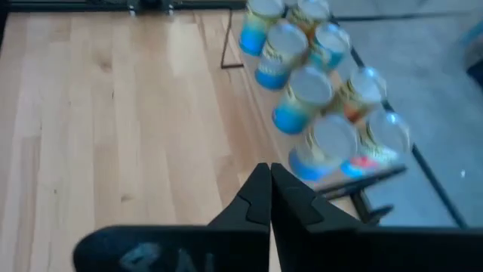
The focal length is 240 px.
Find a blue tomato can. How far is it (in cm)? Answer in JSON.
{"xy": [307, 94], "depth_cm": 35.4}
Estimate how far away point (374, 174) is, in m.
0.395
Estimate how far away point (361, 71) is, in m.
0.397
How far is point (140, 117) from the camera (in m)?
0.554
